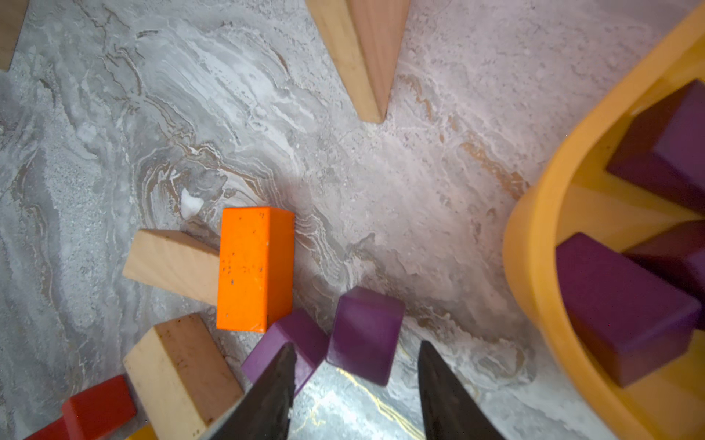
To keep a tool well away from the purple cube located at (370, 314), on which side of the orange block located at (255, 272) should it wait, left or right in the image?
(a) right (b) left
(b)
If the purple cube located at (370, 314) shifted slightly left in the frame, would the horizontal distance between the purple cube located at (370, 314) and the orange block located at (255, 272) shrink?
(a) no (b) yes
(b)
